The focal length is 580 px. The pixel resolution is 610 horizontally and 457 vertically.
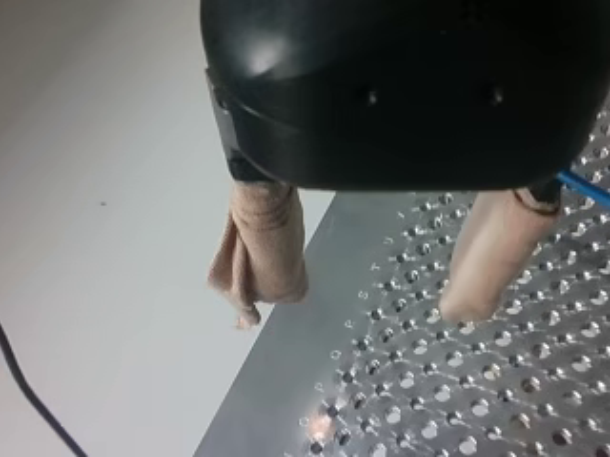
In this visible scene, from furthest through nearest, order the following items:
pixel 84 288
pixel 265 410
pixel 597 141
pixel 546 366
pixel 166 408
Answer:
pixel 84 288 → pixel 166 408 → pixel 597 141 → pixel 265 410 → pixel 546 366

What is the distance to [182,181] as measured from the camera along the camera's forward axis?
4.563ft

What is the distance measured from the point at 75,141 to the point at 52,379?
660 mm

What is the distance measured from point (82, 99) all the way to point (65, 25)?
1.283ft

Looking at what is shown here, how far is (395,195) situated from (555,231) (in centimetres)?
10.2

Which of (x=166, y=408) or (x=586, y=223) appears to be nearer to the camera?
(x=586, y=223)

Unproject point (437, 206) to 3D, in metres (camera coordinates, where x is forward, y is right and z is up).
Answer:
(0.364, 0.084, 0.014)

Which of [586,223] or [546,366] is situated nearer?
[546,366]

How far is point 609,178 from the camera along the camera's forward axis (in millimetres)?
344

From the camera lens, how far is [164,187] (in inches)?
54.95

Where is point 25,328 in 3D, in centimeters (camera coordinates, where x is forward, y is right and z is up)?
(127.7, -59.0, -21.3)

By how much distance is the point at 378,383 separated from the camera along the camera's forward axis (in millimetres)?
310

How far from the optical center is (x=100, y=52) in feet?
5.81

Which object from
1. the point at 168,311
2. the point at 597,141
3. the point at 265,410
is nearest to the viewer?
the point at 265,410

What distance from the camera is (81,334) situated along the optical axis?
4.042 ft

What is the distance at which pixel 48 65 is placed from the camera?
1805mm

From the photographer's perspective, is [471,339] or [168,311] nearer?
[471,339]

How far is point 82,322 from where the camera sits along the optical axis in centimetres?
124.4

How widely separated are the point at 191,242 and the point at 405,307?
993 millimetres

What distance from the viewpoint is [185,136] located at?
1.48 meters

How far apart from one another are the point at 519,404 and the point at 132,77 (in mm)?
1582

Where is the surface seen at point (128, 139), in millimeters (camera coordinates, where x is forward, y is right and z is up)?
(1521, -445, 224)

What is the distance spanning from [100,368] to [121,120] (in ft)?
2.26
